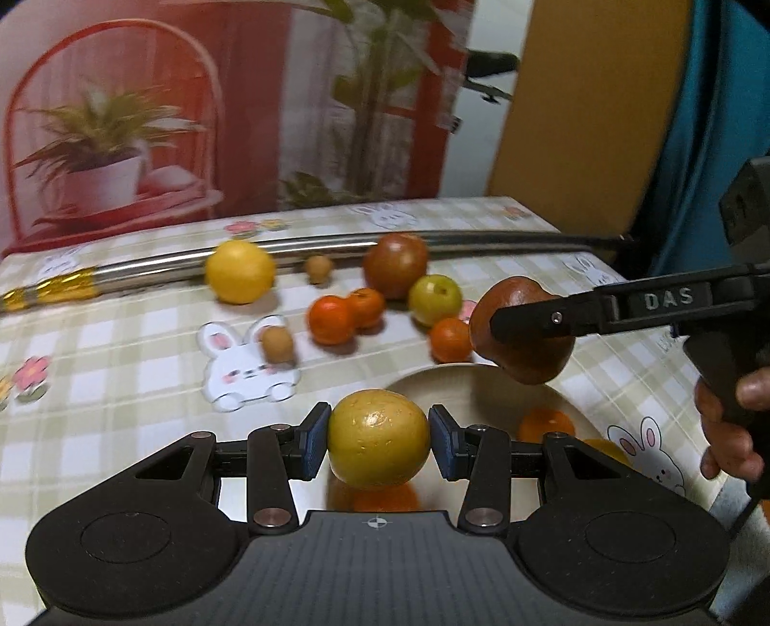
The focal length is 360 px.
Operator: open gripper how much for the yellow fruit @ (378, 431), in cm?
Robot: Somewhere near 3.9 cm.
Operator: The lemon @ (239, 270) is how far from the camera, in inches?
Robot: Maybe 10.8 in.
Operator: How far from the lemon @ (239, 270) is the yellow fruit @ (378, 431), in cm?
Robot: About 20.3 cm.
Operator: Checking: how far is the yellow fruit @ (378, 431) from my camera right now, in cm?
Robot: About 12.5 cm from the camera.
